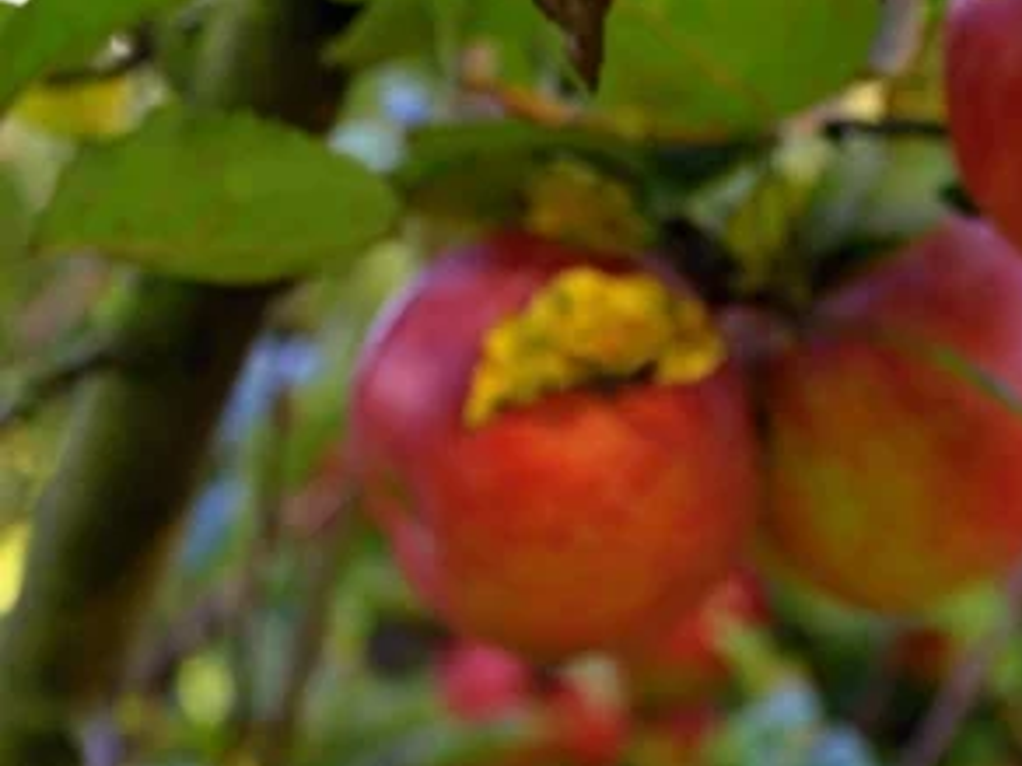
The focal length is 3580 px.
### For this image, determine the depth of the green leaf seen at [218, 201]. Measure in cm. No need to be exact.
About 56 cm.

